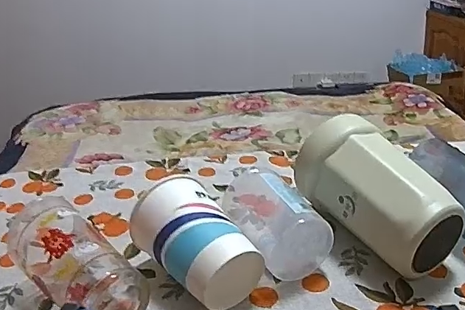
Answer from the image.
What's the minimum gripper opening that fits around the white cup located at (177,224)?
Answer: 0.055 m
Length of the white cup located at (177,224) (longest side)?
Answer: 0.101 m
